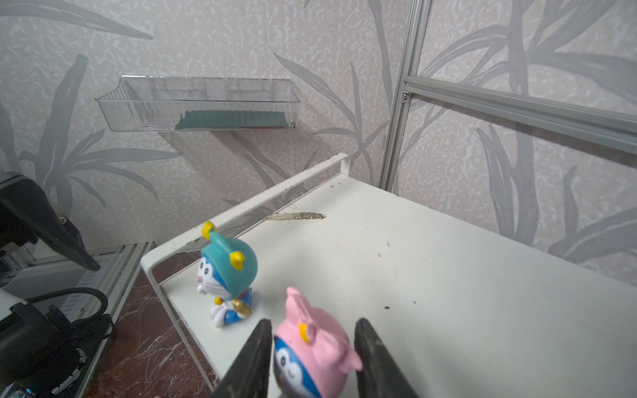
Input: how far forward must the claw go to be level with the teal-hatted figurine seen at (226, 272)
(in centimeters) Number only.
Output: 1.5
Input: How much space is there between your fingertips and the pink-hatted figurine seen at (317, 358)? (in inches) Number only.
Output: 1.0
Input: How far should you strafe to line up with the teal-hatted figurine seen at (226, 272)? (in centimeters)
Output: left by 3.6
